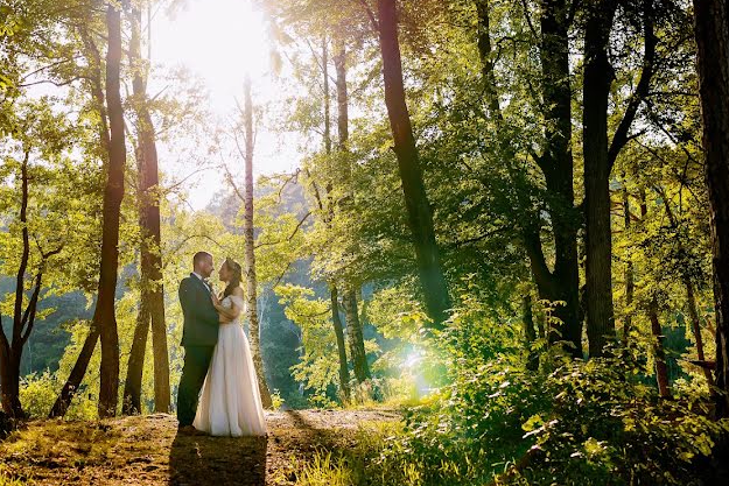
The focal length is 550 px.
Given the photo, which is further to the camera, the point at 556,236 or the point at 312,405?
the point at 312,405

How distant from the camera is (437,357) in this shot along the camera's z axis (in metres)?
5.97

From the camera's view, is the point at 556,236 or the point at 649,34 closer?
the point at 649,34

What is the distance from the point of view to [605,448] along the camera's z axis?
13.8 feet

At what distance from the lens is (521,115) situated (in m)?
12.6

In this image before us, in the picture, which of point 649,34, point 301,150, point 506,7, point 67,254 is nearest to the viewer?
point 649,34

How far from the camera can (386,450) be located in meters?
5.52

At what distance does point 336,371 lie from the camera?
30.2 m

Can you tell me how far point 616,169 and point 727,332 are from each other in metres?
16.2

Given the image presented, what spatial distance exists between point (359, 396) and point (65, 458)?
1043cm

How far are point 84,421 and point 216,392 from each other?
1.89 meters

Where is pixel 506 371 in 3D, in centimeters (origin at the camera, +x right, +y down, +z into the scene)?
(121, 109, 499)

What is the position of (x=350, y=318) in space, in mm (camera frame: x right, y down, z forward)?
(-520, 2528, 18891)

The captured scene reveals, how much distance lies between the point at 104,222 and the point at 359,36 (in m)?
7.17

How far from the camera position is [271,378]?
2887 inches

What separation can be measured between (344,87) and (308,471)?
655 inches

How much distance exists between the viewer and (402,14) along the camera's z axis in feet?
37.9

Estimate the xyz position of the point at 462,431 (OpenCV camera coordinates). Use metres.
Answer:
(0.87, 1.70, 5.26)

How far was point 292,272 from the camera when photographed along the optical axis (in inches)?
911

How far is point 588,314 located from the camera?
11.6 meters

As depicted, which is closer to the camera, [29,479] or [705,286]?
[29,479]

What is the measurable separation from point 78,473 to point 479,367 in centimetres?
363

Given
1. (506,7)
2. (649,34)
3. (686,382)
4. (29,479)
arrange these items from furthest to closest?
(506,7) → (649,34) → (686,382) → (29,479)
